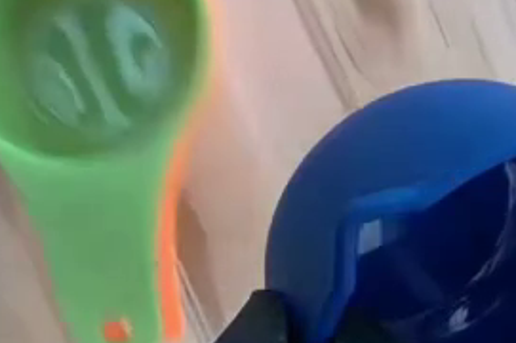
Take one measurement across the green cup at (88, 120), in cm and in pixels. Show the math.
Physical size: about 6.9 cm
Opposite edges: (3, 169), (210, 51)
Size in the image = sqrt((210 - 3)^2 + (169 - 51)^2) = 238 px
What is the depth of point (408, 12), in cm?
24.0
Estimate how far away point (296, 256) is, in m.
0.10
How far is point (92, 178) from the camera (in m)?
0.18
